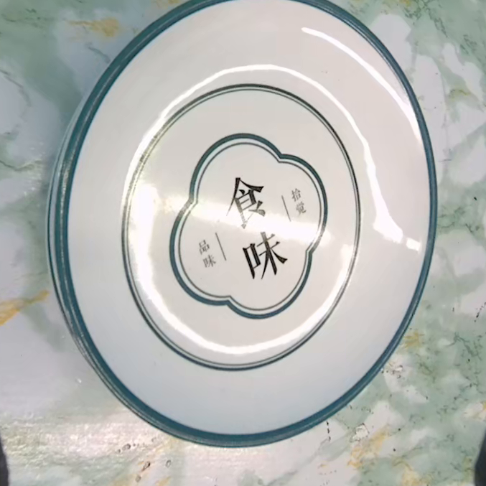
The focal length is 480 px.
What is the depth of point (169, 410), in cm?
18.8
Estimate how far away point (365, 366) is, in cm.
22.9
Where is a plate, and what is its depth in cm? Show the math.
Position in the image: (243, 187)
Edge pixels: (123, 402), (366, 29)
Apparent size = √((366 - 123)² + (402 - 29)²) = 445 px
Actual size ≈ 17.7 cm
Depth = focal length × actual size / apparent size = 480 × 17.7 / 445 = 19.1 cm
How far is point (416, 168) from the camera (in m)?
0.237
